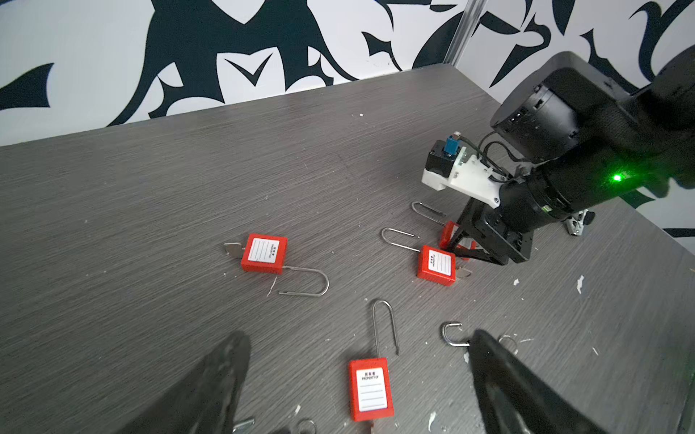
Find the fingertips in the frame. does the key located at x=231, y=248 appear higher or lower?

Higher.

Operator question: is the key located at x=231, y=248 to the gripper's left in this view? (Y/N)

Y.

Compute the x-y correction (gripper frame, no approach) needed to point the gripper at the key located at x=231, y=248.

Left by 5.8 inches, then down by 3.3 inches.

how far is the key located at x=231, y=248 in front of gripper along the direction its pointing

About 7.1 inches.

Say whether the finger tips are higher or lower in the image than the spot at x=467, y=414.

Higher.

